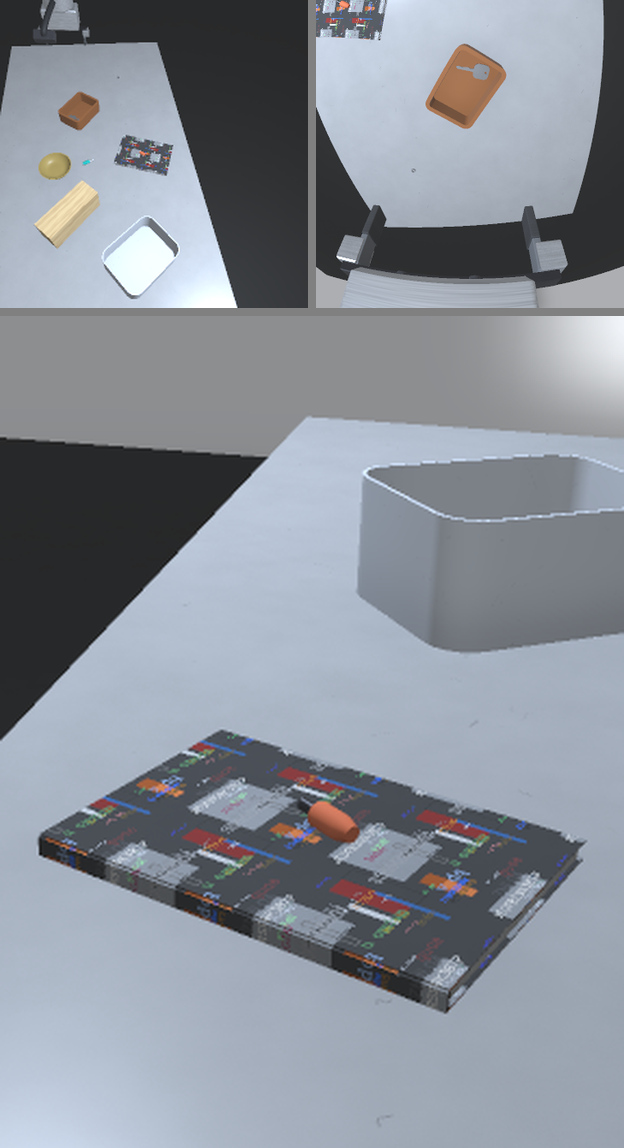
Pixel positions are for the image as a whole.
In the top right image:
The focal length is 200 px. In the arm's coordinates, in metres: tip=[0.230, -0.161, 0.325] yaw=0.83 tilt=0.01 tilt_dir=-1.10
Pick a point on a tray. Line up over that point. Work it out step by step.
Tray: at (464, 87)
Spot straight below the gripper: (467, 89)
Offset right in the image ≈ -0.005 m
Offset up in the image ≈ 0.004 m
Image right, in the arm's axes = (cos(yaw), sin(yaw)) = (cos(0.83), sin(0.83)) = (0.675, 0.738)
Image up, in the arm's axes = (-sin(yaw), cos(yaw)) = (-0.738, 0.675)
Move = offset right × image right + offset up × image up = -0.005 × (0.675, 0.738) + 0.004 × (-0.738, 0.675) = (-0.006, -0.001) m
Goal = tip + move = (0.230, -0.161) + (-0.006, -0.001) = (0.224, -0.162) m
Distance to move = √((-0.006)² + (-0.001)²) = 0.006 m
Lined up already (within 0.02 m)? 0.006 < 0.02, so yes
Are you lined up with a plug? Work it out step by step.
Plug: at (343, 3)
Spot straight below the gripper: (467, 89)
Offset right in the image ≈ -0.215 m
Offset up in the image ≈ 0.198 m
Image right, in the arm's axes = (cos(yaw), sin(yaw)) = (cos(0.83), sin(0.83)) = (0.675, 0.738)
Image up, in the arm's axes = (-sin(yaw), cos(yaw)) = (-0.738, 0.675)
Move = offset right × image right + offset up × image up = -0.215 × (0.675, 0.738) + 0.198 × (-0.738, 0.675) = (-0.291, -0.025) m
Goal = tip + move = (0.230, -0.161) + (-0.291, -0.025) = (-0.061, -0.186) m
Distance to move = √((-0.291)² + (-0.025)²) = 0.292 m
Lined up (within 0.02 m)? 0.292 ≥ 0.02, so no
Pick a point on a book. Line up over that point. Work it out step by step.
Book: at (348, 20)
Spot straight below the gripper: (467, 89)
Offset right in the image ≈ -0.216 m
Offset up in the image ≈ 0.165 m
Image right, in the arm's axes = (cos(yaw), sin(yaw)) = (cos(0.83), sin(0.83)) = (0.675, 0.738)
Image up, in the arm's axes = (-sin(yaw), cos(yaw)) = (-0.738, 0.675)
Move = offset right × image right + offset up × image up = -0.216 × (0.675, 0.738) + 0.165 × (-0.738, 0.675) = (-0.268, -0.048) m
Goal = tip + move = (0.230, -0.161) + (-0.268, -0.048) = (-0.038, -0.209) m
Distance to move = √((-0.268)² + (-0.048)²) = 0.272 m
Lined up already (within 0.02 m)? 0.272 ≥ 0.02, so no
